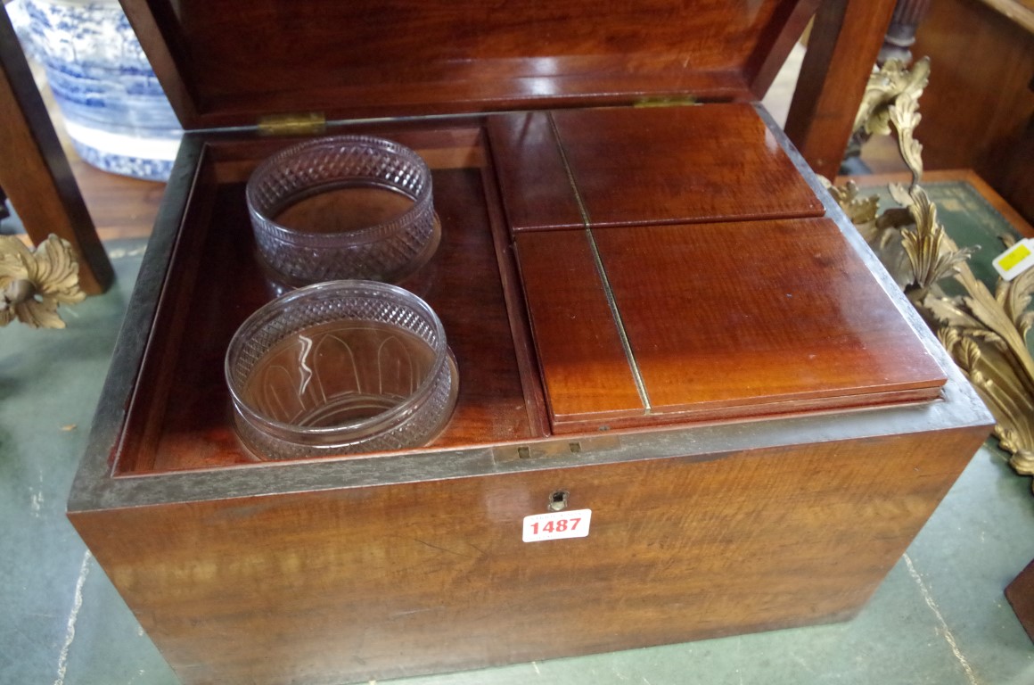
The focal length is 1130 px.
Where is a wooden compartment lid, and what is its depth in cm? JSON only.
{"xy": [715, 326], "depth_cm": 57.2}
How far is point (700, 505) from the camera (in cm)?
55.4
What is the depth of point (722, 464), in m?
0.532
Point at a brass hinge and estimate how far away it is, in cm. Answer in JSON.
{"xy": [292, 124], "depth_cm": 70.1}
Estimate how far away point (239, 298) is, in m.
0.635
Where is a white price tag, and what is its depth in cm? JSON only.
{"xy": [557, 524], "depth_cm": 54.8}
